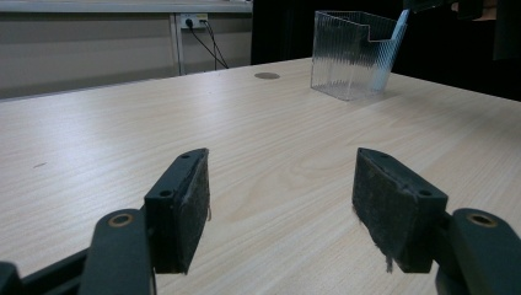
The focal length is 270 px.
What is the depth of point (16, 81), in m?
1.251
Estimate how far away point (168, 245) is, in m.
0.070
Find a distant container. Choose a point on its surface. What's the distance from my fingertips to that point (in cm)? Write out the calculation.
Where the fingertips would meet: pixel (283, 165), depth ≈ 11.4 cm
Distant container: pixel (353, 55), depth ≈ 36.3 cm
Ahead = object depth - fingertip depth = 36.3 - 11.4 = 24.9 cm
Right of the fingertips ≈ 11.7 cm
Down from the fingertips ≈ -13.3 cm
Distance = √(ahead² + right² + down²) = √(24.9² + 11.7² + (-13.3)²) = 30.6 cm
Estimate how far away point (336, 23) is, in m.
0.368
